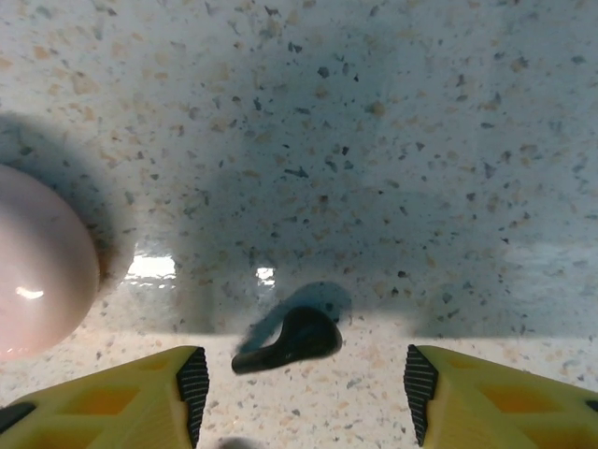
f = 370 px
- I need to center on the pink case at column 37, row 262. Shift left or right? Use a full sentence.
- To reach the pink case, the hand has to go left.
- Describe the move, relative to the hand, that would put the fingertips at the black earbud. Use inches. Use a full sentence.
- The arm brings its fingertips to the black earbud by translating the gripper 0.1 inches left, 0.2 inches up and 0.2 inches forward.
